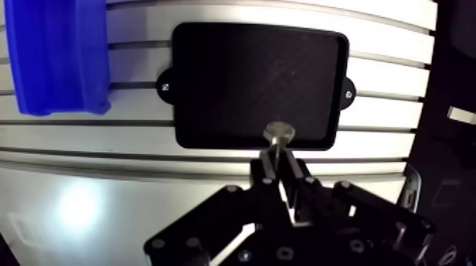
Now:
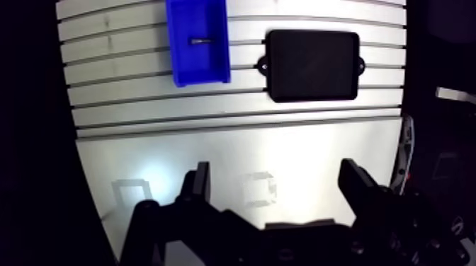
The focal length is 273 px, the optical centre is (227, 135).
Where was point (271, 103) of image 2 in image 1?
[179, 146]
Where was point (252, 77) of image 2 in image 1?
[150, 103]
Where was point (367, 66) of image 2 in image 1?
[359, 94]
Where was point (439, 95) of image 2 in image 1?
[451, 116]
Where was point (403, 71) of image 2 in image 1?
[420, 105]
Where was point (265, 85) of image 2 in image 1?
[171, 118]
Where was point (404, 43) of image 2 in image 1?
[428, 60]
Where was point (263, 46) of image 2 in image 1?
[169, 51]
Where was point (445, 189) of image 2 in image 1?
[442, 217]
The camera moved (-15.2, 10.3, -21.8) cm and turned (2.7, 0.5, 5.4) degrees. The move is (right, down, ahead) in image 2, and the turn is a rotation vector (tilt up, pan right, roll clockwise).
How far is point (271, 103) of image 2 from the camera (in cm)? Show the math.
In image 1: (179, 146)
Lens distortion: small
With the camera's turn undone = (179, 146) rotated by (-2.7, -0.5, -5.4) degrees = (178, 164)
Disparity in x = 178 - 271 = -93 px
Pixels from centre = 178 - 227 = -49 px
Depth = (focal length * move right - pixels from centre * move ahead) / disparity = (273 * (-15.2) - (-49) * (-21.8)) / (-93) = (-4149.6 - 1068.2) / (-93) = -5217.8 / (-93) = 56.1 cm
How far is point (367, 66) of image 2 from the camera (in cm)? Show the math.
In image 1: (359, 94)
Lens distortion: too large to triangulate
Depth ~ 54.7 cm
